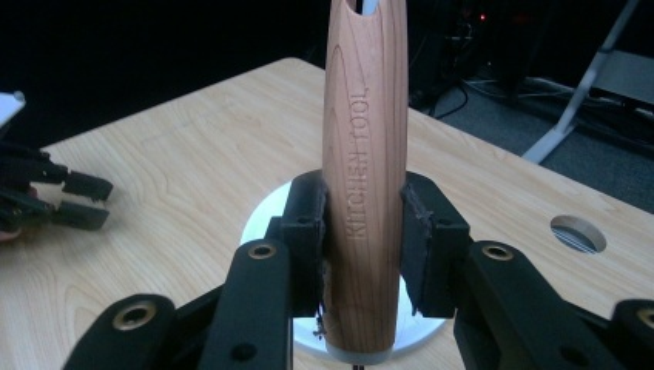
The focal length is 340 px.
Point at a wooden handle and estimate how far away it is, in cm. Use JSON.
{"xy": [366, 88], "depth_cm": 8.6}
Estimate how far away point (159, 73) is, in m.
1.17
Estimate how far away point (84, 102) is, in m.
1.06
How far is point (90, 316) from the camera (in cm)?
27.8
